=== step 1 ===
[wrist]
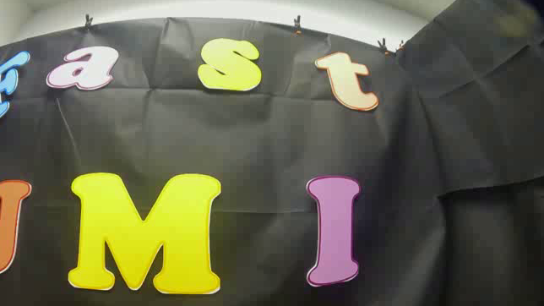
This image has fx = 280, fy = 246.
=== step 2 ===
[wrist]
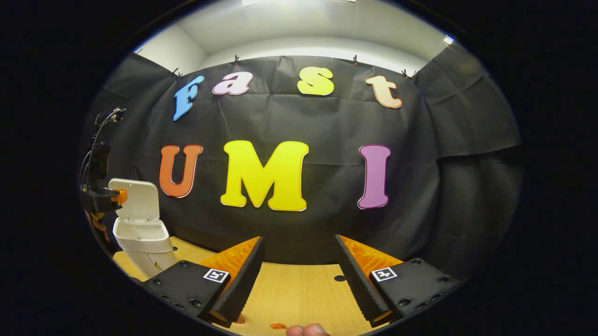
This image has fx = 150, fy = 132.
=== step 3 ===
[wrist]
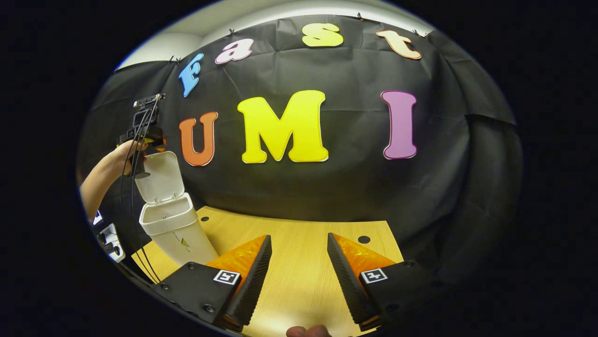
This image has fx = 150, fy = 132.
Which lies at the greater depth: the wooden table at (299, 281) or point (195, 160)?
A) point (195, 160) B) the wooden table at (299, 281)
A)
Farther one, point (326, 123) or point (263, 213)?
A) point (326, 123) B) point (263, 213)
B)
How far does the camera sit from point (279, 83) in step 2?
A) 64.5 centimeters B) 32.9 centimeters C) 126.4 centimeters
A)
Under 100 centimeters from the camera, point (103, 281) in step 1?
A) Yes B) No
A)
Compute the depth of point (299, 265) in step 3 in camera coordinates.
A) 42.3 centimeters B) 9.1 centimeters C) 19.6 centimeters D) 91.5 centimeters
A)
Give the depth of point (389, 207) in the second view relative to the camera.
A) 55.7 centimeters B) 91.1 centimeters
A)
